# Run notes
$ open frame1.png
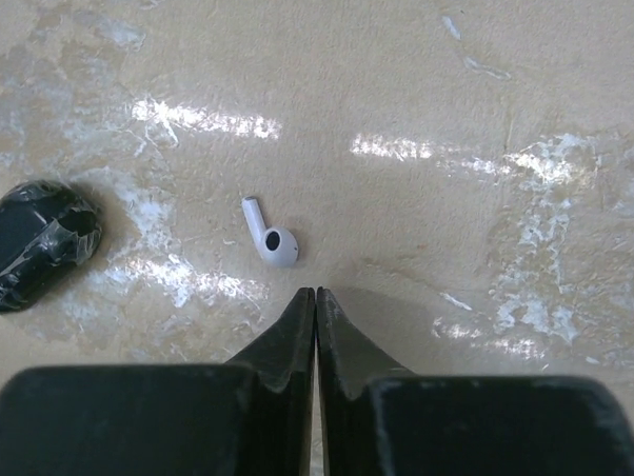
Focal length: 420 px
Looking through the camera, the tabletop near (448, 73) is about 14.8cm away.
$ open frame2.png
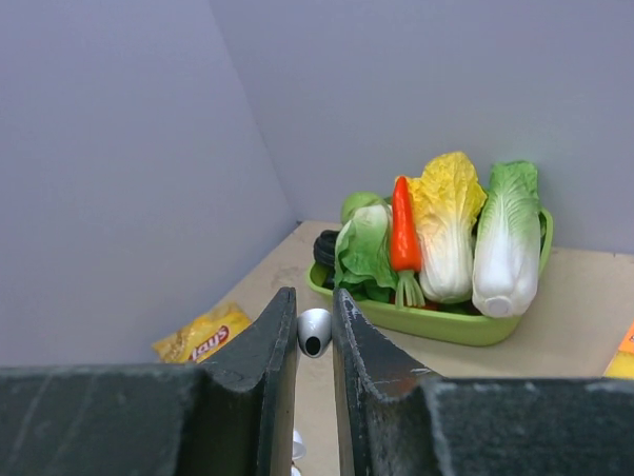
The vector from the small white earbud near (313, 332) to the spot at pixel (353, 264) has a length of 43.3cm.
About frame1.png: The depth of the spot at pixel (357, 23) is 15.2cm.
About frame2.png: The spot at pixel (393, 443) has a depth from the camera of 4.6cm.
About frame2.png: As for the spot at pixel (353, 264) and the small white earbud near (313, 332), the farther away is the spot at pixel (353, 264).
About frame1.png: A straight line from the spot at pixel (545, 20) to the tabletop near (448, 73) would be 3.5cm long.
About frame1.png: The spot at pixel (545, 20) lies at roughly 14.1cm from the camera.
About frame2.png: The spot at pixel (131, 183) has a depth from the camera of 74.6cm.
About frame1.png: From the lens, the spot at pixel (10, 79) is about 17.8cm away.
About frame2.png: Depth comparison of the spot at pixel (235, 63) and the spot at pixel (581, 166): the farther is the spot at pixel (235, 63).
